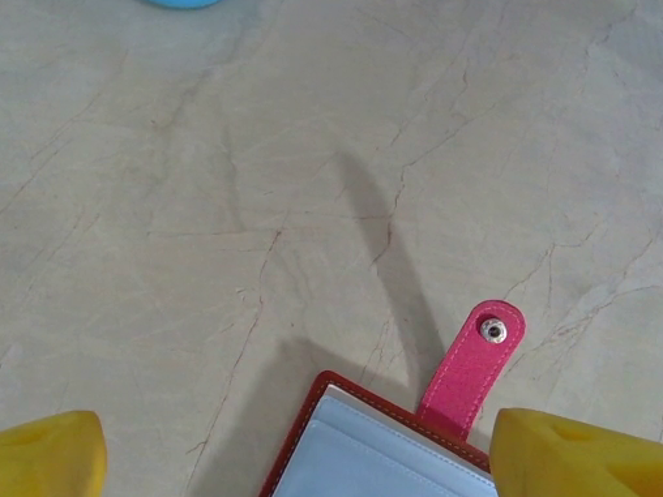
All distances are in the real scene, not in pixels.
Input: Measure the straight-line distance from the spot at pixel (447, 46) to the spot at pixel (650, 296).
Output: Taking depth into account, the spot at pixel (447, 46) and the spot at pixel (650, 296) are 195 mm apart.
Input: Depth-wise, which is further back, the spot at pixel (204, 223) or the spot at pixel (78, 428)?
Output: Between the spot at pixel (204, 223) and the spot at pixel (78, 428), the object deeper in the scene is the spot at pixel (204, 223).
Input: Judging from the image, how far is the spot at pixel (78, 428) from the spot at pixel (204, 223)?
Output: distance from the spot at pixel (78, 428) to the spot at pixel (204, 223) is roughly 155 mm
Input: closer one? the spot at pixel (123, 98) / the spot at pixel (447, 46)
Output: Looking at the spot at pixel (123, 98) and the spot at pixel (447, 46), what sits nearer the lens is the spot at pixel (123, 98).
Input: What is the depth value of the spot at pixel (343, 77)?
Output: The estimated depth of the spot at pixel (343, 77) from the camera is 305 mm.
